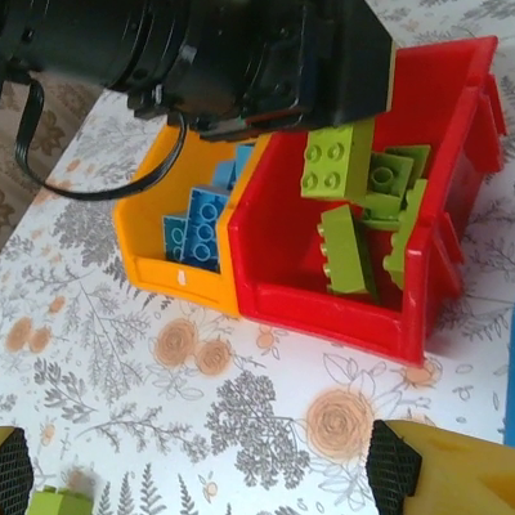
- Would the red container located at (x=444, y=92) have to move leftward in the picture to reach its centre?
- Yes.
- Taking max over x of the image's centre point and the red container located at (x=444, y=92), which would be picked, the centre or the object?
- The object.
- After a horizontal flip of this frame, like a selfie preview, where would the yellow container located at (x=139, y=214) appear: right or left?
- Right.
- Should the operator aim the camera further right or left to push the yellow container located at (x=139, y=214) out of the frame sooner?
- Right.
